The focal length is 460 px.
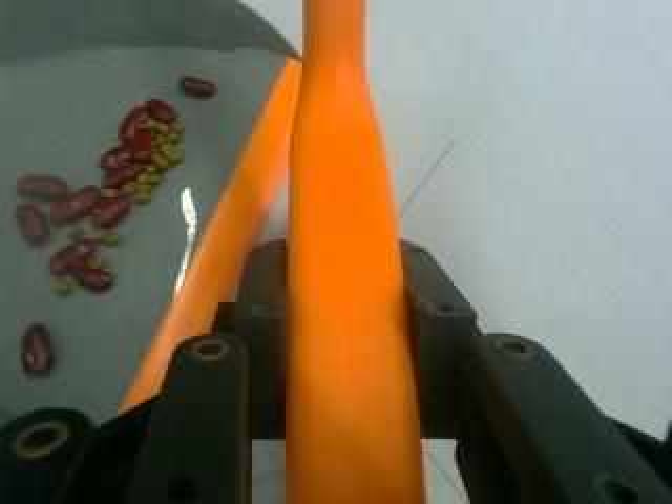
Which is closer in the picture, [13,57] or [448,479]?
[448,479]

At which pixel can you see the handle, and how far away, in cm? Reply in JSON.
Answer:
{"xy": [349, 261], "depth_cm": 9.0}

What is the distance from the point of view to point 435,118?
0.196 meters

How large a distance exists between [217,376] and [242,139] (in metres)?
0.133

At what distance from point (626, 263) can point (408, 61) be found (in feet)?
0.396

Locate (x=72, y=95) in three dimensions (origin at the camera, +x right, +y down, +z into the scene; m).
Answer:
(-0.109, -0.065, 0.178)

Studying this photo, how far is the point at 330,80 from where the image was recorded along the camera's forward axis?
0.383 feet

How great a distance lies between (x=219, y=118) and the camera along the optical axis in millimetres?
183

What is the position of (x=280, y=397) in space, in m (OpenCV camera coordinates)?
(-0.010, 0.026, 0.079)

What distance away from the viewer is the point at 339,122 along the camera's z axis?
4.34 inches

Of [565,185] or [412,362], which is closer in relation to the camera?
[412,362]

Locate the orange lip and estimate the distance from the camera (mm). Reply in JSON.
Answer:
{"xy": [217, 253], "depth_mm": 150}

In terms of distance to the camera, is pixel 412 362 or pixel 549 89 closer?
pixel 412 362

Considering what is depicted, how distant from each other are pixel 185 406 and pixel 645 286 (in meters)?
0.174

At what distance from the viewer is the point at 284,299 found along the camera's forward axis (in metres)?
0.084

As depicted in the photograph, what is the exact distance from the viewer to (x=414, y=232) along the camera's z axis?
0.555 ft

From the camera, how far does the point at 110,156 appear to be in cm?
16.4

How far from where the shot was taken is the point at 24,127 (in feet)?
0.552

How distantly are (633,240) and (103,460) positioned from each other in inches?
7.53
